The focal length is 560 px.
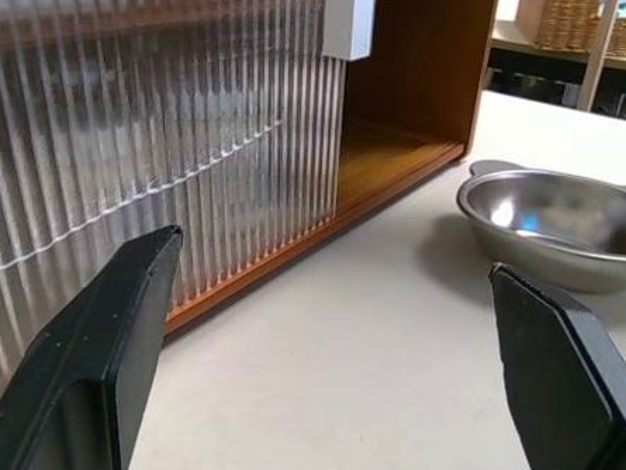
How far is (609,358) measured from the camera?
80mm

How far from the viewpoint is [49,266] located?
0.223 m

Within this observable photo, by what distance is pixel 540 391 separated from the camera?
0.090m

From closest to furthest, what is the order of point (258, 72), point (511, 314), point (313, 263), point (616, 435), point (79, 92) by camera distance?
point (616, 435), point (511, 314), point (79, 92), point (258, 72), point (313, 263)

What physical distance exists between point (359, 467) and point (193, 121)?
172mm

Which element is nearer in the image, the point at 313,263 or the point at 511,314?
the point at 511,314

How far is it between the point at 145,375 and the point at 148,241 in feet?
0.079

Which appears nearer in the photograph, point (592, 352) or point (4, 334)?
point (592, 352)

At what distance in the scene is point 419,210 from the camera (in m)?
0.444

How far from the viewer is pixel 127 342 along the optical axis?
7.3 cm

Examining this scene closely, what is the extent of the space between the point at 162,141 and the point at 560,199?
29.6 centimetres

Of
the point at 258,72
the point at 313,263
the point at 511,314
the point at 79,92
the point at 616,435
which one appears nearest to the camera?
the point at 616,435

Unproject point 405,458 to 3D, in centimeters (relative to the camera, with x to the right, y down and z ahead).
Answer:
(4.0, 9.8, 24.5)

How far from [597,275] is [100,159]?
28.5cm

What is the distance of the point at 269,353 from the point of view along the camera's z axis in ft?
0.970

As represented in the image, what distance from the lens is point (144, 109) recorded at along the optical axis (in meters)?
0.234

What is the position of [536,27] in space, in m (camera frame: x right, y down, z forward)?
(0.429, -0.399, 1.053)

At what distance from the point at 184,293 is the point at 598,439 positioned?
242 millimetres

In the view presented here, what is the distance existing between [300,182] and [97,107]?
0.146 m

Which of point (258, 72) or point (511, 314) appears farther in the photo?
point (258, 72)

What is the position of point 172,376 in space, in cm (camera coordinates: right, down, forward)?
(-7.1, 7.1, 27.8)

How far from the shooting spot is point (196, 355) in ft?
0.956

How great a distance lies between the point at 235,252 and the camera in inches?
12.37
